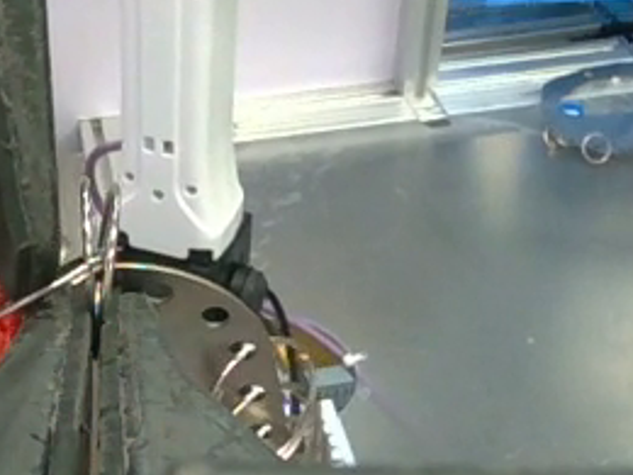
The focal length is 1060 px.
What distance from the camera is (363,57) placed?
929 mm

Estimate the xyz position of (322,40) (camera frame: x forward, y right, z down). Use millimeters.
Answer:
(905, 2, -168)

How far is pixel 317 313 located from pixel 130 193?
0.23 m

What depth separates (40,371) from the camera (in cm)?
10.5

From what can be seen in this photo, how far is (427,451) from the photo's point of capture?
2.163 feet

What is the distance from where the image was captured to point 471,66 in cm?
99.1

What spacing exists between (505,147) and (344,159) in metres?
0.13

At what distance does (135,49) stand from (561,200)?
0.45 meters

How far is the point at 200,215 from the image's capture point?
0.54 meters

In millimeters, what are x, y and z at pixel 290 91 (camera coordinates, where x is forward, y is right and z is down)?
(928, -25, -128)

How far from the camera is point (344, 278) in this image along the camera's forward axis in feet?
2.53

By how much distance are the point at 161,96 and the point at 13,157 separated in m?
0.40

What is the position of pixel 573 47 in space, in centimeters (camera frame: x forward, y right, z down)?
(101.5, 22.7, -17.5)

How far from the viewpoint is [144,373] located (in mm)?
107

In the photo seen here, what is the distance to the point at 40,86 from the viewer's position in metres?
0.12

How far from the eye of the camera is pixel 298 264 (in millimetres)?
779
